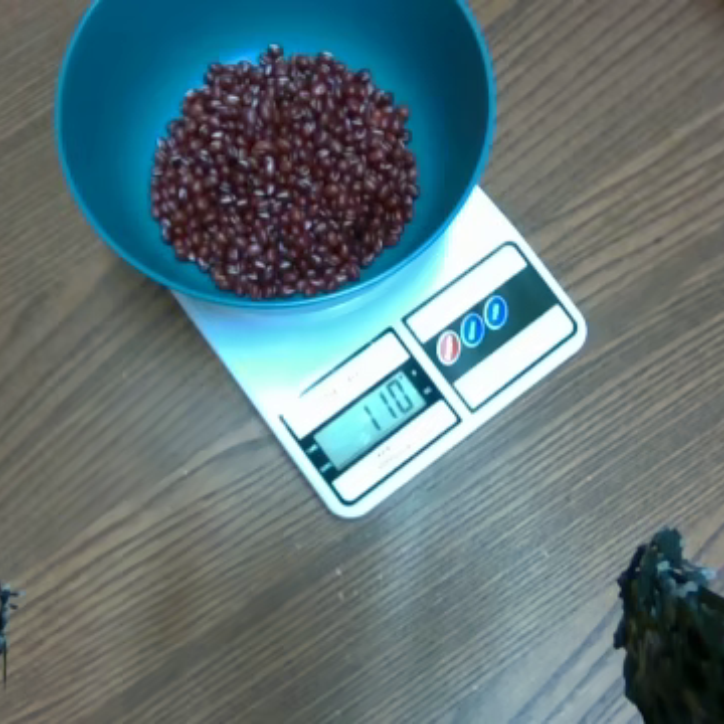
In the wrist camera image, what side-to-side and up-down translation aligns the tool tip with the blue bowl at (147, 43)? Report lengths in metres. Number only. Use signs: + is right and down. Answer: -0.074, -0.073
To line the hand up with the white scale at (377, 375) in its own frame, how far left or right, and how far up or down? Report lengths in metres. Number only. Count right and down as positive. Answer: 0.028, 0.068
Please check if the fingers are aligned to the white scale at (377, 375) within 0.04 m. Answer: no
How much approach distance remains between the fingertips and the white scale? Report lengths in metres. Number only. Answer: 0.203
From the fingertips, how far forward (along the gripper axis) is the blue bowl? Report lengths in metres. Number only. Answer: 0.245
